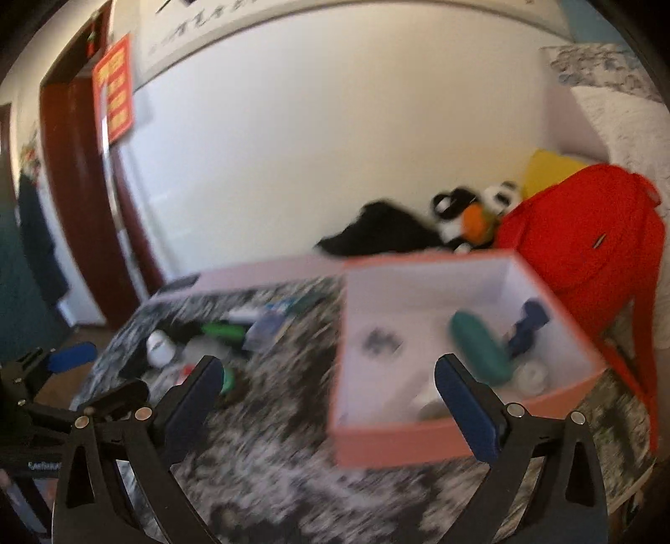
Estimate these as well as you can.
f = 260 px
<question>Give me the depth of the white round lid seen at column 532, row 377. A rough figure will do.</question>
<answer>approximately 29 cm</answer>
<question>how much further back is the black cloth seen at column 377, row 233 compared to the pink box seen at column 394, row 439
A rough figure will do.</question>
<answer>approximately 57 cm</answer>
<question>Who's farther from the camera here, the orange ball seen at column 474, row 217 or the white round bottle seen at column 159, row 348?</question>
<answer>the orange ball</answer>
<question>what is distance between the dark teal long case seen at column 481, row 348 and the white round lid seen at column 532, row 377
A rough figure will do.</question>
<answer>approximately 11 cm</answer>
